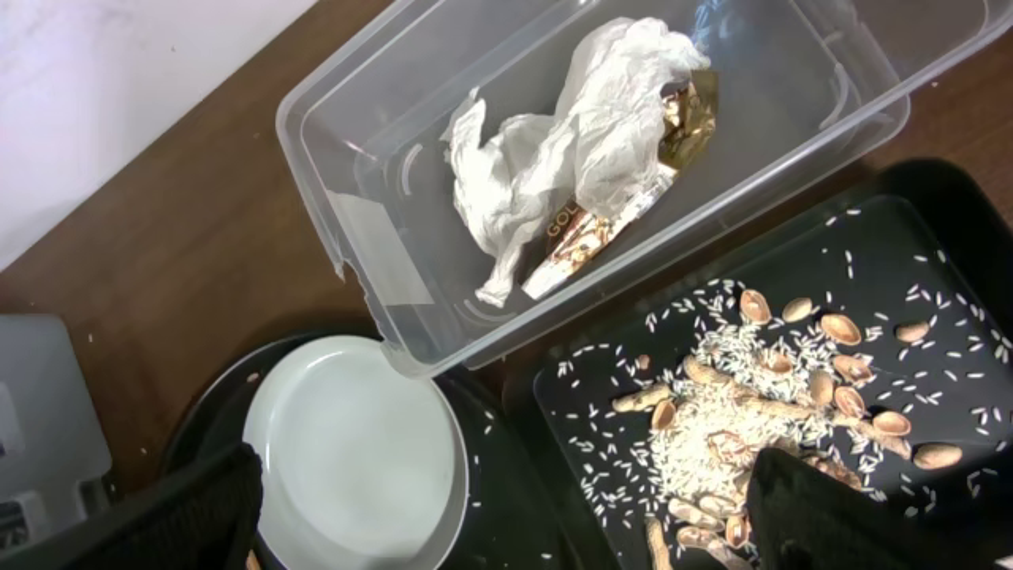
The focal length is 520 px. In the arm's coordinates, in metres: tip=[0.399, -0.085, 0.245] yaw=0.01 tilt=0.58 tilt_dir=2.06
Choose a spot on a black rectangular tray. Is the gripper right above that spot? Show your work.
Black rectangular tray: at (923, 214)
Spot straight below the gripper: (615, 369)
Gap right in the image ≈ 0.171 m
Gap up in the image ≈ 0.091 m
Image right, in the arm's axes = (cos(yaw), sin(yaw)) = (cos(0.01), sin(0.01)) = (1.000, 0.010)
Image up, in the arm's axes = (-sin(yaw), cos(yaw)) = (-0.010, 1.000)
Move = gap right × image right + gap up × image up = 0.171 × (1.000, 0.010) + 0.091 × (-0.010, 1.000) = (0.170, 0.093) m
Goal = tip + move = (0.399, -0.085) + (0.170, 0.093) = (0.569, 0.008) m
Length of the move = √(0.170² + 0.093²) = 0.194 m
Lined up (within 0.02 m)? 0.194 ≥ 0.02, so no
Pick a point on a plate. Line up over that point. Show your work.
Plate: at (353, 433)
Spot straight below the gripper: (615, 369)
Gap right in the image ≈ -0.193 m
Gap up in the image ≈ -0.053 m
Image right, in the arm's axes = (cos(yaw), sin(yaw)) = (cos(0.01), sin(0.01)) = (1.000, 0.010)
Image up, in the arm's axes = (-sin(yaw), cos(yaw)) = (-0.010, 1.000)
Move = gap right × image right + gap up × image up = -0.193 × (1.000, 0.010) + (-0.053) × (-0.010, 1.000) = (-0.192, -0.055) m
Goal = tip + move = (0.399, -0.085) + (-0.192, -0.055) = (0.207, -0.140) m
Length of the move = √((-0.192)² + (-0.055)²) = 0.200 m
Lined up before moving (within 0.02 m)? 0.200 ≥ 0.02, so no
